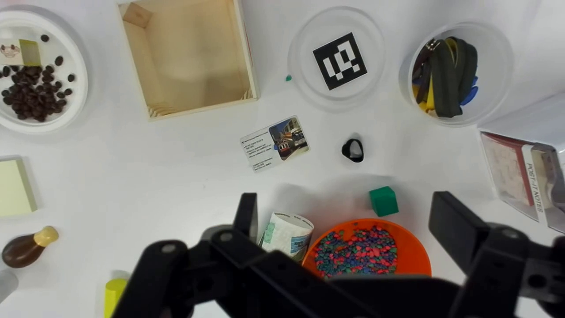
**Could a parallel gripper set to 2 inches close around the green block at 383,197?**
yes

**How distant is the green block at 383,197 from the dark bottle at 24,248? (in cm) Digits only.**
52.1

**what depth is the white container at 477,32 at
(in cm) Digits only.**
35.3

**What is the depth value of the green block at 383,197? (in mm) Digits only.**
451

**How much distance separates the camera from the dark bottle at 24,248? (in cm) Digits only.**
47.0

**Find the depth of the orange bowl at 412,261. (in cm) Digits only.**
46.4

